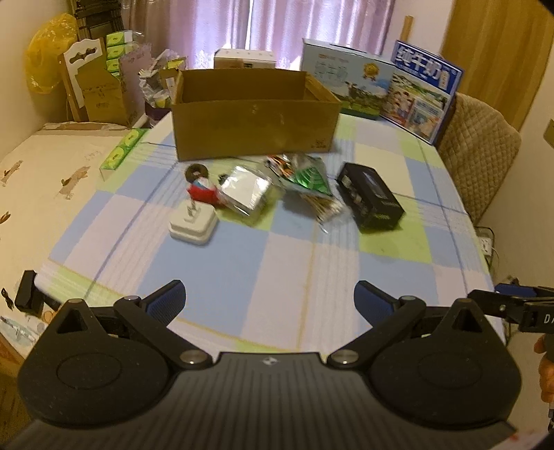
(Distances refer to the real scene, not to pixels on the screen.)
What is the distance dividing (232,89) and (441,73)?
0.59m

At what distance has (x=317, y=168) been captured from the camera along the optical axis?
0.42m

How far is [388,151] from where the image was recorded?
0.60m

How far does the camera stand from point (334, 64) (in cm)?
59.8

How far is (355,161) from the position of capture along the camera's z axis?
0.55 metres

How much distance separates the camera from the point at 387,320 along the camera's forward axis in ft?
0.25

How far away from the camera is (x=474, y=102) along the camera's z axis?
61.1 centimetres

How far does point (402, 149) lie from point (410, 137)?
0.382ft

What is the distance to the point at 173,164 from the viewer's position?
1.557 ft

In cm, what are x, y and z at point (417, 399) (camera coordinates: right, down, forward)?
(3.2, 3.9, 3.9)

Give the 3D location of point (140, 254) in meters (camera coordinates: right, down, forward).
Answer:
(-0.184, 0.048, 0.332)

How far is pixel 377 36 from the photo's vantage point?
1136mm

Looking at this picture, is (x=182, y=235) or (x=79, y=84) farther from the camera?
(x=79, y=84)

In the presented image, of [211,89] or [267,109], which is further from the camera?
[211,89]

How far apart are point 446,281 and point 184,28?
1.87 meters

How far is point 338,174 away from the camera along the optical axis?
462 mm

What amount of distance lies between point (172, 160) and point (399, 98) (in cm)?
67.5

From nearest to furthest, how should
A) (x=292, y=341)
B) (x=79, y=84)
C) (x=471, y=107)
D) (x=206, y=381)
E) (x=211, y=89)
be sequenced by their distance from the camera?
(x=206, y=381) < (x=292, y=341) < (x=211, y=89) < (x=471, y=107) < (x=79, y=84)

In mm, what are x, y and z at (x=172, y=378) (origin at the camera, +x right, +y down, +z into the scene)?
(-24, 38, 50)

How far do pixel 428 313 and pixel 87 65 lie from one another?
4.980 ft

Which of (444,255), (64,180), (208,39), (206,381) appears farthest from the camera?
(208,39)

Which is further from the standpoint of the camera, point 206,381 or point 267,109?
point 267,109

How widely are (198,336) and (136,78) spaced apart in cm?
132.1
